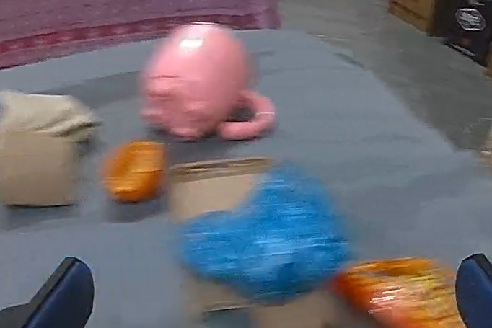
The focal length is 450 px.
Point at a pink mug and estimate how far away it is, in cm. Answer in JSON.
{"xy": [200, 91], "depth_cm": 31.9}
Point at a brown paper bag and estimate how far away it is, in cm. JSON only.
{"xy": [32, 148], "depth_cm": 26.7}
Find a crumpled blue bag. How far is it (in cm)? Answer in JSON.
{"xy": [266, 237], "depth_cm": 19.7}
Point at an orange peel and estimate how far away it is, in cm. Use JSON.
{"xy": [133, 169], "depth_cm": 27.7}
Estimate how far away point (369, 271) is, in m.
0.228
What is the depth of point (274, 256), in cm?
19.2
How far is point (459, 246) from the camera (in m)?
0.259
